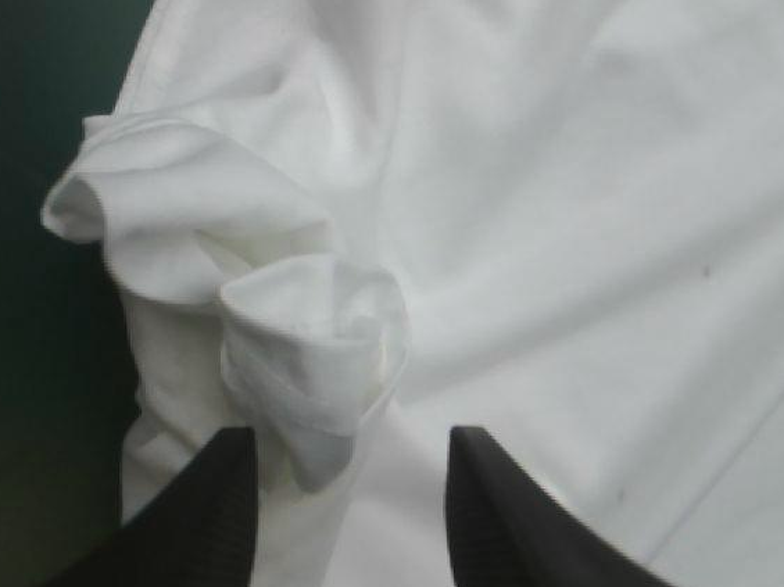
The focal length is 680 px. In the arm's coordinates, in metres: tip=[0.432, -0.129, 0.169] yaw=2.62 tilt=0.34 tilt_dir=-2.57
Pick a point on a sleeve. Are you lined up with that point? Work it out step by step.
Sleeve: pixel (315, 329)
Where the gripper would land: (345, 448)
Offset right in the image ≈ -0.006 m
Offset up in the image ≈ 0.024 m
Image right, in the arm's axes = (cos(yaw), sin(yaw)) = (cos(2.62), sin(2.62)) = (-0.867, 0.498)
Image up, in the arm's axes = (-sin(yaw), cos(yaw)) = (-0.498, -0.867)
Move = offset right × image right + offset up × image up = -0.006 × (-0.867, 0.498) + 0.024 × (-0.498, -0.867) = (-0.007, -0.024) m
Goal = tip + move = (0.432, -0.129) + (-0.007, -0.024) = (0.425, -0.153) m
Length of the move = √((-0.007)² + (-0.024)²) = 0.025 m
Lined up (within 0.02 m)? 0.025 ≥ 0.02, so no
